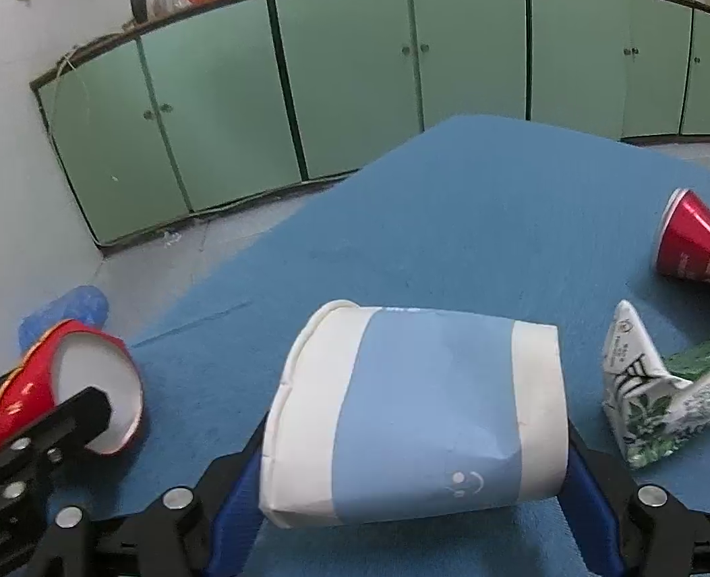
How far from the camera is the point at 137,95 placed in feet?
3.72

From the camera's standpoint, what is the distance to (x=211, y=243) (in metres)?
1.38

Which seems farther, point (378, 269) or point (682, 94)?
point (682, 94)

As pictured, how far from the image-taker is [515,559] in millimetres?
108

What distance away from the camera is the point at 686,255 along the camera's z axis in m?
0.16

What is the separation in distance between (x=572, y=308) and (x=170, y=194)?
4.843 ft

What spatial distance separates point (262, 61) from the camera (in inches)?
45.75

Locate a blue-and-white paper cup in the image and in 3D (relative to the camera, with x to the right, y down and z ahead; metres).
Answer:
(421,418), at (0.015, 0.030, 0.092)

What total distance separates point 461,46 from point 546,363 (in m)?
1.44

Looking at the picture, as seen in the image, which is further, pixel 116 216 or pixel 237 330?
pixel 116 216

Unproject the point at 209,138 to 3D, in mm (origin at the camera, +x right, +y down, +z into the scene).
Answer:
(-507, -507, 1289)

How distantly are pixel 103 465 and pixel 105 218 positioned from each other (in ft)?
4.97

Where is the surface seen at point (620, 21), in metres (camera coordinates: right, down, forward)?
(0.993, -1.085, 1.134)

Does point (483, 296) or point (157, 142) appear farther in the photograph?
point (157, 142)

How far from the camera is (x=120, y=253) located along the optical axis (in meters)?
1.48

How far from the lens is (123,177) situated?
1.29 meters

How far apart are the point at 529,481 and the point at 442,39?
1438 millimetres

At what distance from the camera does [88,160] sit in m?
1.22
